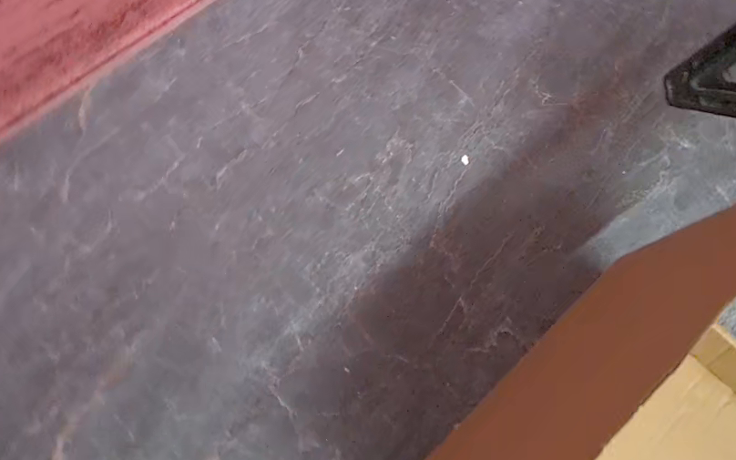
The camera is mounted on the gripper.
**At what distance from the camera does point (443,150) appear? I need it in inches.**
18.8

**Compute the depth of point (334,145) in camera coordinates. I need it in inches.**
19.5

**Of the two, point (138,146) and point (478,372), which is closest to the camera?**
point (478,372)

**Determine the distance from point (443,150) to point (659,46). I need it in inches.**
7.4

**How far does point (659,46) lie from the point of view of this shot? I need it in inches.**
19.1

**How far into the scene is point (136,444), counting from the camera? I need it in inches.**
16.6

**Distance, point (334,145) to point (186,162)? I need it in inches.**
5.0

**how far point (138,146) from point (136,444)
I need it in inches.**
9.1

